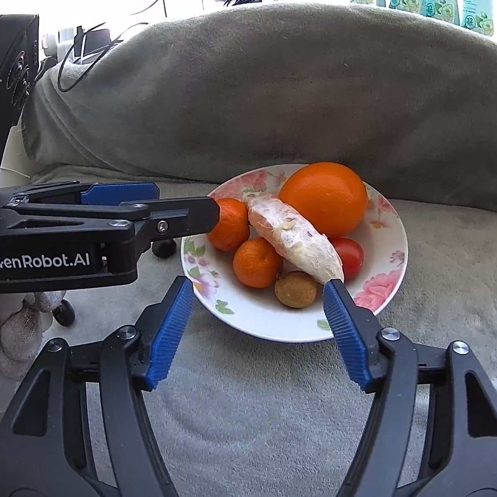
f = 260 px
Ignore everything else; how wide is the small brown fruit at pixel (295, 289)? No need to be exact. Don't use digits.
three centimetres
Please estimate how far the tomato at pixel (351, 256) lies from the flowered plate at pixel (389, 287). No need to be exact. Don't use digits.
four centimetres
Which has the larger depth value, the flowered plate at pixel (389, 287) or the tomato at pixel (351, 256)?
the tomato
